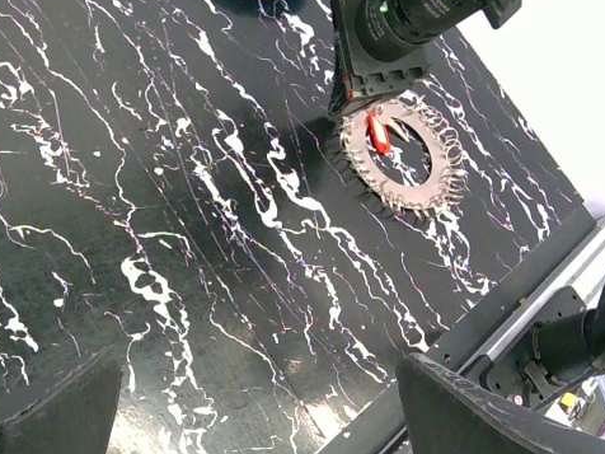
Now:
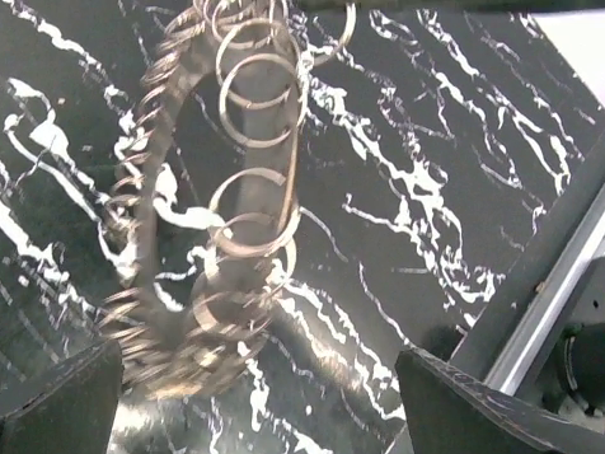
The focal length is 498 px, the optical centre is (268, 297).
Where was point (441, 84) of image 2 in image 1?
[464, 157]
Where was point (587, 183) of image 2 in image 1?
[564, 241]
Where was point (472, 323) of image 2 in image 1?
[471, 306]
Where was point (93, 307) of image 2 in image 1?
[248, 237]
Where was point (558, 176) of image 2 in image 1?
[540, 229]
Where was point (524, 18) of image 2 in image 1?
[525, 126]
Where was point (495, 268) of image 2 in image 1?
[490, 277]
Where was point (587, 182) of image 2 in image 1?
[564, 240]
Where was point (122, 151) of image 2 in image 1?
[271, 158]
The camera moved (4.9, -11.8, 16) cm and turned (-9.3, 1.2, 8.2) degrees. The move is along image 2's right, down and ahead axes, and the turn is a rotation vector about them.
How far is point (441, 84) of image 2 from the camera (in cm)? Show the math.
Match in image 1: (464, 157)
Lens distortion: small
Without the rotation = (464, 157) rotated by (9.3, -1.2, -8.2) degrees = (435, 38)
Shift in y = 38 - 84 = -46 px
Pixels from centre = 38 - 297 = -259 px
Depth = (focal length * move down - pixels from centre * move ahead) / shift = (498 * (-11.8) - (-259) * 16) / (-46) = (-5876.4 - (-4144)) / (-46) = -1732.4 / (-46) = 37.7 cm
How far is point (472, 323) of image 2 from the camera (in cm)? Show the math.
Match in image 1: (471, 306)
Lens distortion: small
Without the rotation = (471, 306) rotated by (9.3, -1.2, -8.2) degrees = (455, 196)
Shift in y = 196 - 323 = -127 px
Pixels from centre = 196 - 297 = -101 px
Depth = (focal length * move down - pixels from centre * move ahead) / shift = (498 * (-11.8) - (-101) * 16) / (-127) = (-5876.4 - (-1616)) / (-127) = -4260.4 / (-127) = 33.5 cm
